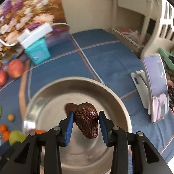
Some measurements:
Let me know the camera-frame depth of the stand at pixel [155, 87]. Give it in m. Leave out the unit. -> 0.135
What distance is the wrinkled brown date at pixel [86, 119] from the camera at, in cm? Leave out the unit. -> 9.9
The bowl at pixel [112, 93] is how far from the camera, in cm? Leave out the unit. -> 15.9
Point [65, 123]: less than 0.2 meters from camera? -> Yes
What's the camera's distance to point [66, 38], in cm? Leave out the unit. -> 30.7
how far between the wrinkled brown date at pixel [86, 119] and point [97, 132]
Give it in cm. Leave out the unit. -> 3.1
